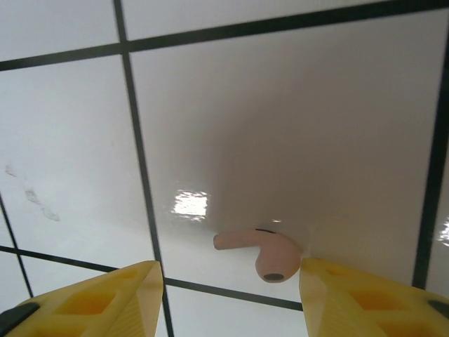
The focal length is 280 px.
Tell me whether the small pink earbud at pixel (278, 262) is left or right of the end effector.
right
